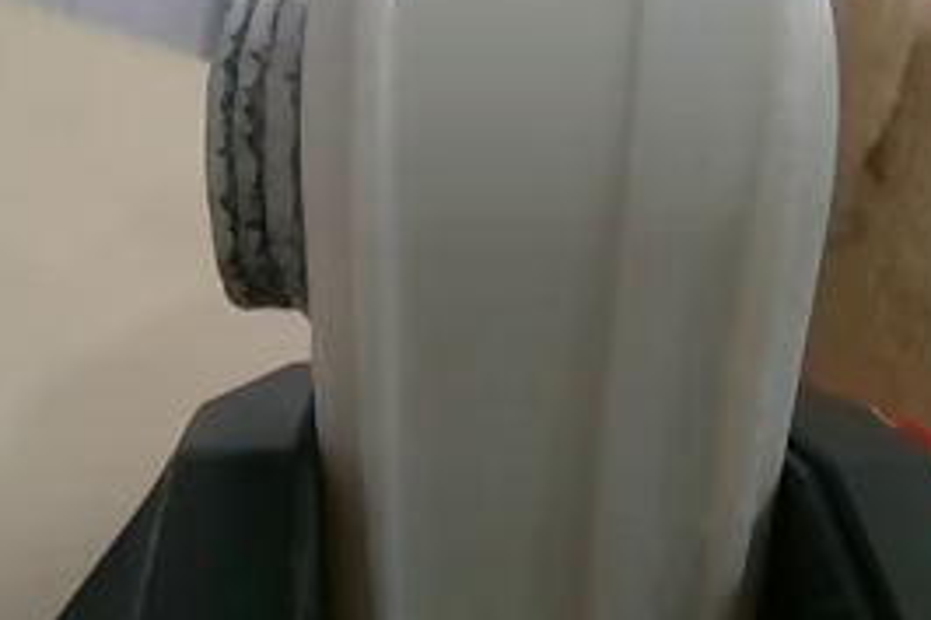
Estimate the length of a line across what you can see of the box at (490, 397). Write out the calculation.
Actual size ~ 2.4 cm
Edges: (314, 386), (789, 418)
Apparent size = sqrt((789 - 314)**2 + (418 - 386)**2) = 476 px
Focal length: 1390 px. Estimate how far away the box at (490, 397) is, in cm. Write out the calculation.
Depth = focal length * actual size / apparent size = 1390 * 2.4 / 476 = 7.0 cm
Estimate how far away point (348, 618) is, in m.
0.075
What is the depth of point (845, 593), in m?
0.066
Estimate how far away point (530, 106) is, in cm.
6.5
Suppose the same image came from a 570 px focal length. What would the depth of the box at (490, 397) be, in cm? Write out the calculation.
Depth = focal length * actual size / apparent size = 570 * 2.4 / 476 = 2.9 cm
